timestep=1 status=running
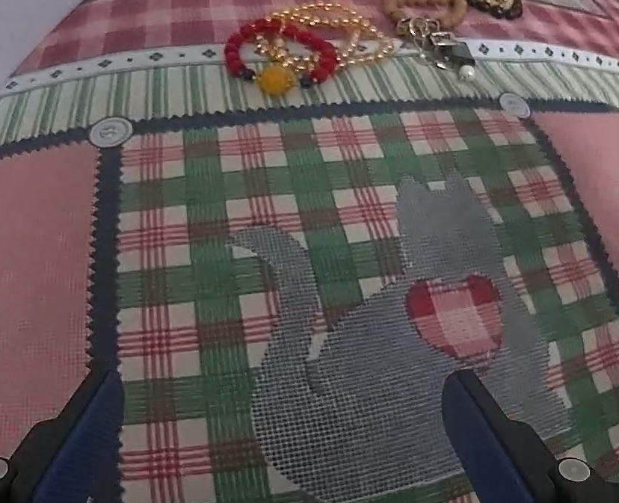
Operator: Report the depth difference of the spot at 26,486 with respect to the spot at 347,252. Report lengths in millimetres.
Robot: -138
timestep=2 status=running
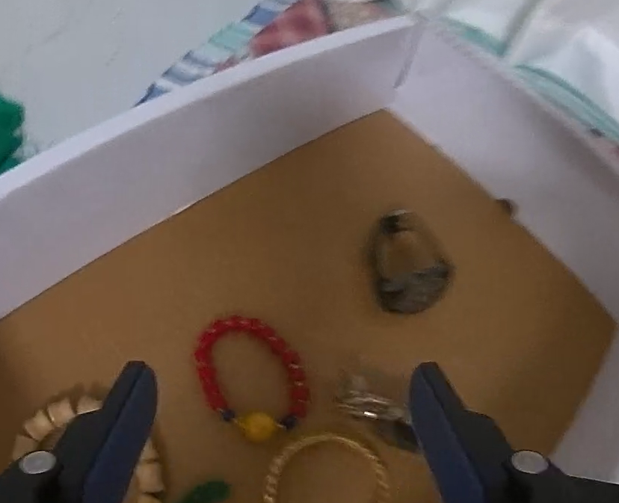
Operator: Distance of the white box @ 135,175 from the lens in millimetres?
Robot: 245
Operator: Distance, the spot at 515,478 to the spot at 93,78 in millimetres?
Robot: 454
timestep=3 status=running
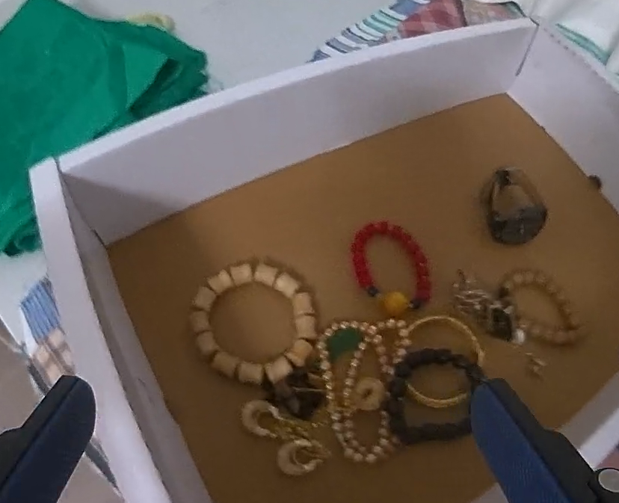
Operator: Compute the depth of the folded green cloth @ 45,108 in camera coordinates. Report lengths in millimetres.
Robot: 384
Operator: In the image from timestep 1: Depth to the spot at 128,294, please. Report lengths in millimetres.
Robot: 177
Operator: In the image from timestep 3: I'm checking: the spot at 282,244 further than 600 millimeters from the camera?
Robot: No
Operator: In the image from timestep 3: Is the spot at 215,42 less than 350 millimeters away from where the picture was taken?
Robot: No
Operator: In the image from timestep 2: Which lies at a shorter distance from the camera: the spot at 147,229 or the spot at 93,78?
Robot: spot at 147,229
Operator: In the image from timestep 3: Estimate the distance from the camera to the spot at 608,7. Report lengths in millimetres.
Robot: 473
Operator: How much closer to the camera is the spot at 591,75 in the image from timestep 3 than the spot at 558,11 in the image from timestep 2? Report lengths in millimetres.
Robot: 68
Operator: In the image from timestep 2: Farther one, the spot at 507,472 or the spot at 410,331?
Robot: spot at 410,331
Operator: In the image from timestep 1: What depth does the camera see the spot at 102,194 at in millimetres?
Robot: 201
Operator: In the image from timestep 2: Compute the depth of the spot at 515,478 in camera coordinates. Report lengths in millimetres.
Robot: 70
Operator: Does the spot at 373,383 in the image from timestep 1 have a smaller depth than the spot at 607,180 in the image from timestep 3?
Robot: Yes
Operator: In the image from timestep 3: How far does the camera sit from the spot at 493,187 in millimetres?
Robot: 372
